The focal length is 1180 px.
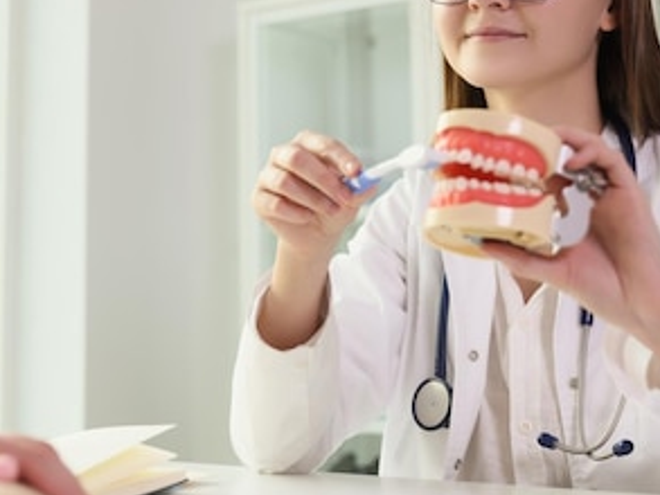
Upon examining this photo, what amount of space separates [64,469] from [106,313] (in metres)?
2.20

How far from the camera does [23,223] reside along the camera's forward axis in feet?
9.73

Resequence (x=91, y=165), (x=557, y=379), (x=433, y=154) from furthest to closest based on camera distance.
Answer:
(x=91, y=165) → (x=557, y=379) → (x=433, y=154)

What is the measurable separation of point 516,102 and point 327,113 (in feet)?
4.19

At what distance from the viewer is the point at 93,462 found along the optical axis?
3.66ft

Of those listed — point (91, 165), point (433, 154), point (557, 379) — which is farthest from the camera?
point (91, 165)

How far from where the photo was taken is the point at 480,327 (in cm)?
159

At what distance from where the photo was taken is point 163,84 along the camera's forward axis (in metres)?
3.14

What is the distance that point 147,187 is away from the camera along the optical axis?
3077 mm

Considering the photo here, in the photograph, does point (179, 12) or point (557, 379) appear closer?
point (557, 379)

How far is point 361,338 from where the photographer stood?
1.63m

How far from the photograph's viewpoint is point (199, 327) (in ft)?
10.5

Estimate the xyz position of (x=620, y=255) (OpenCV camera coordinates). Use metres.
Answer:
(0.28, 0.01, 1.17)

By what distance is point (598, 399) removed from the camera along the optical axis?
1517 mm

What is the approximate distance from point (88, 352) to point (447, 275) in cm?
145

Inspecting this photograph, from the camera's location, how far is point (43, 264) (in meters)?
2.93

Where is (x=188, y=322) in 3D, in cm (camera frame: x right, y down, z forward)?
(-38, 20, 318)

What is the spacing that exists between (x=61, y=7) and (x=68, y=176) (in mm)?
439

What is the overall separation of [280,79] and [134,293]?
67 centimetres

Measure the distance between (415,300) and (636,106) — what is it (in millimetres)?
421

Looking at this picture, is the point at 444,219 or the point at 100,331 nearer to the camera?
the point at 444,219

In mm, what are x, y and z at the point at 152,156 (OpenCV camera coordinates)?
(-473, -243, 3097)

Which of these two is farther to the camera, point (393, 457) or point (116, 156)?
point (116, 156)
